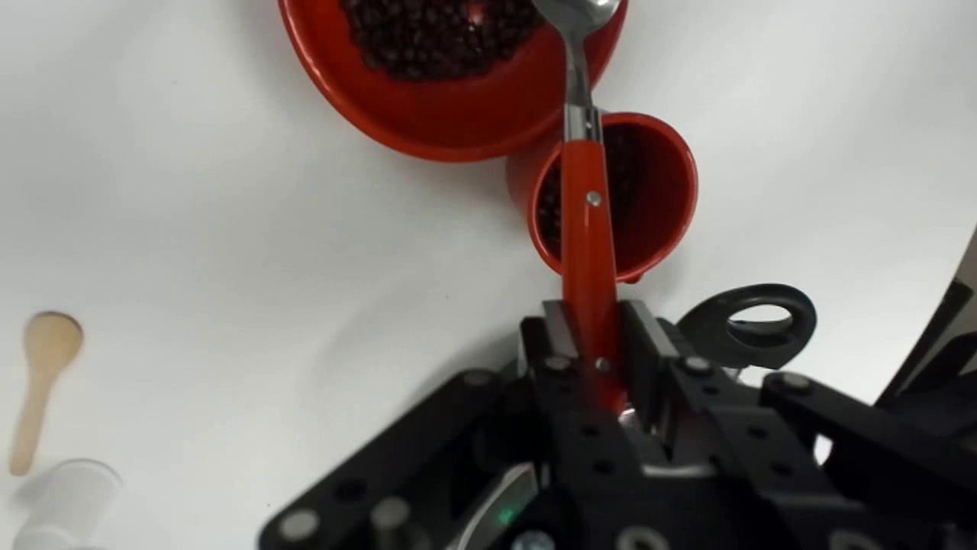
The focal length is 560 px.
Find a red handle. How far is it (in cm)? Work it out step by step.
Pixel: (588, 289)
Endpoints: (563, 279), (614, 275)
Span in pixels = √((614 − 563)² + (279 − 275)²) = 51 px
Actual span ≈ 1.6 cm
Distance from the camera = focal length × actual span / span in pixels = 560 × 1.6 / 51 = 17.6 cm
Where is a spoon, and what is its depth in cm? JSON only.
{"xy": [52, 333], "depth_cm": 33.2}
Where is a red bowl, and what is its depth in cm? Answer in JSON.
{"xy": [462, 121], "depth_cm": 30.4}
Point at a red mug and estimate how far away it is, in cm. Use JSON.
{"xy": [649, 234], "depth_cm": 30.7}
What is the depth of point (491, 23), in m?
0.302
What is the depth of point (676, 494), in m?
0.091
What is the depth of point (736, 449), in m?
0.094
